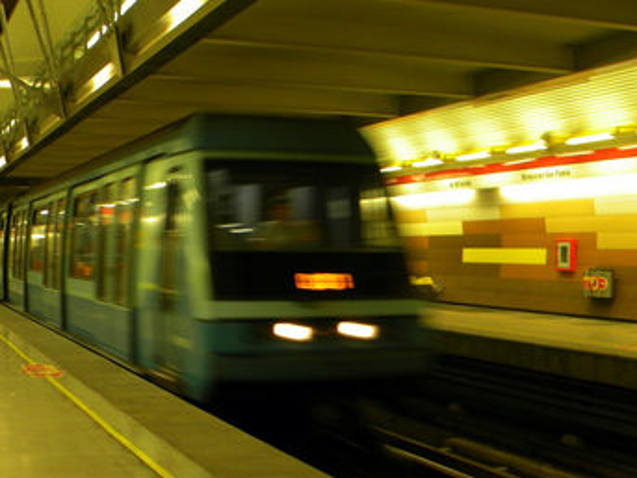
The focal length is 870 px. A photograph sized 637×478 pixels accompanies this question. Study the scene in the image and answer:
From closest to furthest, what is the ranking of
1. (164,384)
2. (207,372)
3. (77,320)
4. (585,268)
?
(207,372), (164,384), (77,320), (585,268)

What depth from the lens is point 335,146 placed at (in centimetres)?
810

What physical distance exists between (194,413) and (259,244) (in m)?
1.55

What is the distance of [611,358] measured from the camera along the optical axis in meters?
10.8

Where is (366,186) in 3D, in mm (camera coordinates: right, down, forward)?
(431, -471, 8095)

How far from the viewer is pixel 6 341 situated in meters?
12.2

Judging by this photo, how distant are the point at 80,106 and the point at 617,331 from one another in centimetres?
878

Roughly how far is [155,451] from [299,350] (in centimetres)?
177

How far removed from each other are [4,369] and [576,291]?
34.3 ft

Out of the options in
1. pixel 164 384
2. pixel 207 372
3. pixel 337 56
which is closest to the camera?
pixel 207 372

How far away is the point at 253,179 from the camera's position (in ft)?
25.2

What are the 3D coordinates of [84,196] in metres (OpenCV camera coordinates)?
(-3.25, -0.60, 11.86)

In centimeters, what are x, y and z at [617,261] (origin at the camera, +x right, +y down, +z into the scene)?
(496, 39, 1507)

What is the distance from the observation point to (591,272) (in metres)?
15.4

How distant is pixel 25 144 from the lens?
18.4 metres

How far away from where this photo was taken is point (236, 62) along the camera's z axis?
1009 cm

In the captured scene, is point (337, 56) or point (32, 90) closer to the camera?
point (337, 56)

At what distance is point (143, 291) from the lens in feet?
28.7

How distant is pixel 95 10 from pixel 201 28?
7.01 m

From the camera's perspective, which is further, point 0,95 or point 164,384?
point 0,95

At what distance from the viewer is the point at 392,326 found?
7.70m

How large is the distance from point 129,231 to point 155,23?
2.25 metres

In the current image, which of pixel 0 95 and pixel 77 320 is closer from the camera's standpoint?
pixel 77 320
